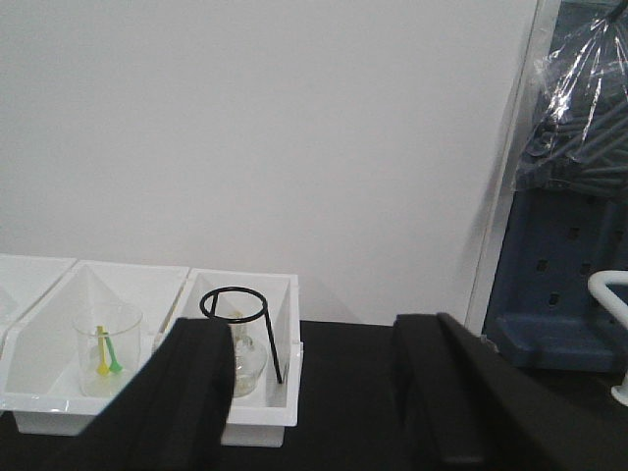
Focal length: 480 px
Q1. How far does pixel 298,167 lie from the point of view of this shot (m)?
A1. 0.719 m

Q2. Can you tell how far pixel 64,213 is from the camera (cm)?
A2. 73.3 cm

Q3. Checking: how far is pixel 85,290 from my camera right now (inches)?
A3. 27.0 in

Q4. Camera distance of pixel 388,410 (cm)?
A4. 62.1 cm

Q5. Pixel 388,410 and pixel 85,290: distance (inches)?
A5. 17.5 in

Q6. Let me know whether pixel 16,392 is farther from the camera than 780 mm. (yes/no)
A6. no

